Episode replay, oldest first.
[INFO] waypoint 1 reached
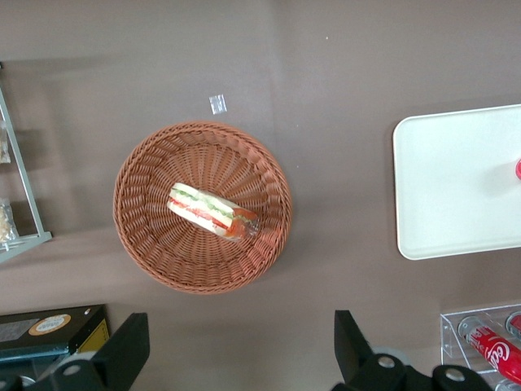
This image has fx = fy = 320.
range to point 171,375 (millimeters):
636
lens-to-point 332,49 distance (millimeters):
535
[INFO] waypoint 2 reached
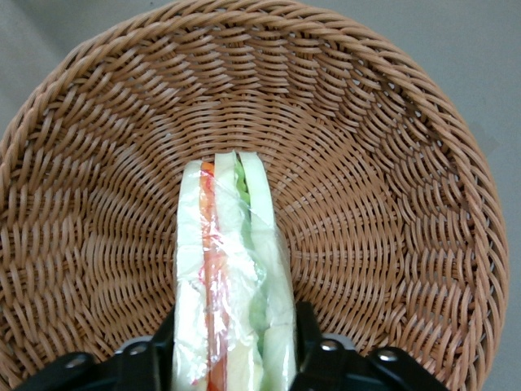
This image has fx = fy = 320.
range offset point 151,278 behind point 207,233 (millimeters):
74
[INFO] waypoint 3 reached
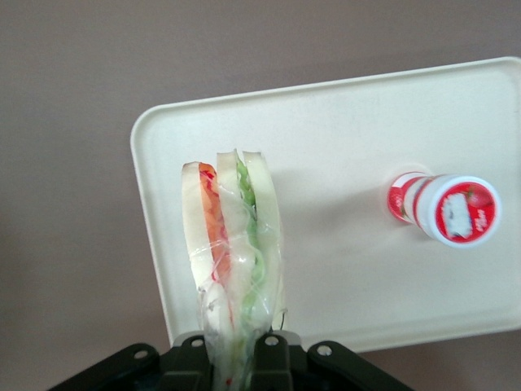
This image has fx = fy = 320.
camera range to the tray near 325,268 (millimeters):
310
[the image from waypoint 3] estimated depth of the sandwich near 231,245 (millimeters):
148
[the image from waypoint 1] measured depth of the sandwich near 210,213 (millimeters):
476
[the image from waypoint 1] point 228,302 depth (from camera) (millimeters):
610
